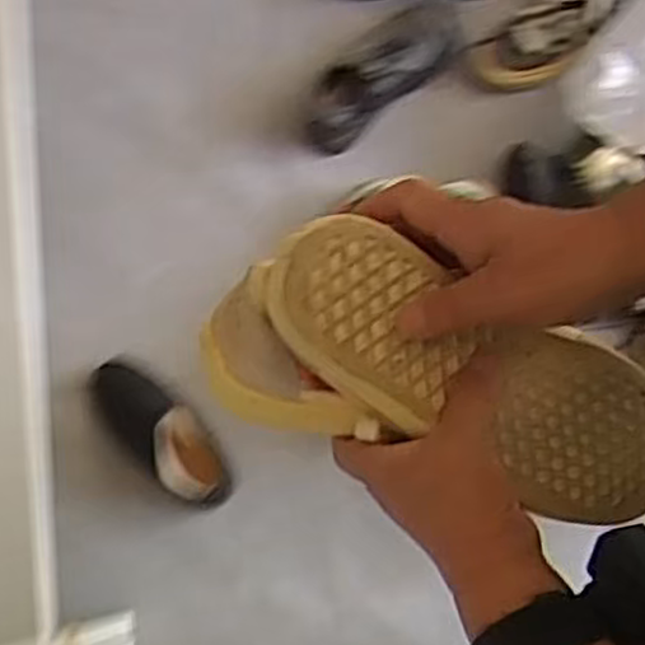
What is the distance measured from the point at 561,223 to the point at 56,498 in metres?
0.977

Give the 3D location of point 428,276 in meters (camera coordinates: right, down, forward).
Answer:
(0.050, -0.022, 0.452)

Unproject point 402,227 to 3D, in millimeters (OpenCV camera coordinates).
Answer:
(39, -46, 460)

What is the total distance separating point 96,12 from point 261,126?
0.284m

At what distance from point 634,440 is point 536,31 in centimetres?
92.7

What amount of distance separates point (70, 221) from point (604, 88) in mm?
749

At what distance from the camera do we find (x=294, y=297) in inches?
17.08

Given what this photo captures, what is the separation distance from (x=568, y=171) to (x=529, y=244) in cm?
85.2

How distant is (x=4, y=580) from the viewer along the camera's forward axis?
4.570 ft

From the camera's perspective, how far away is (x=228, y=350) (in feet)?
1.582

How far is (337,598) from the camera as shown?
1.210 meters

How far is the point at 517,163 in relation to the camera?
4.095 feet

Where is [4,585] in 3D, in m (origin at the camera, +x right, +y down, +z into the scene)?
(-0.464, 0.385, 1.392)

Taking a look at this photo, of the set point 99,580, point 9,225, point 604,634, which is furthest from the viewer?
point 9,225

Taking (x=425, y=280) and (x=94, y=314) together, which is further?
(x=94, y=314)

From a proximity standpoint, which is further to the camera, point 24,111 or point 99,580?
point 24,111

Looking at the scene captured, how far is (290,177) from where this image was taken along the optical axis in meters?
1.382

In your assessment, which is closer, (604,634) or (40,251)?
(604,634)

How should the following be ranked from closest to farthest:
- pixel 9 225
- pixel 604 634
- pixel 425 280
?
pixel 604 634
pixel 425 280
pixel 9 225

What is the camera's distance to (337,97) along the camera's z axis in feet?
4.196

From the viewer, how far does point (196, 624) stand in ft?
4.004

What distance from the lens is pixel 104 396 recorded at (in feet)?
4.284

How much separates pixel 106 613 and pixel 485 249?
3.101ft
